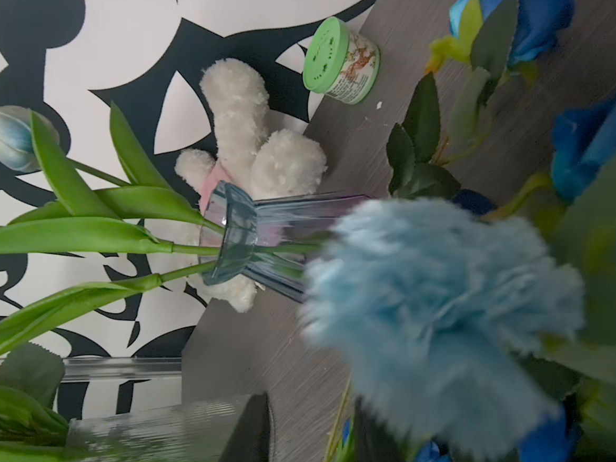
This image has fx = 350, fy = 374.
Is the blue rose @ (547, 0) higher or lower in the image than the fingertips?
Higher.

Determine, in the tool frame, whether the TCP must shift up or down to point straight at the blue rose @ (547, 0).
Up.

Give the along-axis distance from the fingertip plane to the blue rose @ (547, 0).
13.7 cm.

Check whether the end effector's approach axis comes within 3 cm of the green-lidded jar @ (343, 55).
No.

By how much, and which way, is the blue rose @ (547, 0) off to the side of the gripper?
10.7 cm right.

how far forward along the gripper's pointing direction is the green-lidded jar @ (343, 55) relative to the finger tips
29.6 cm.

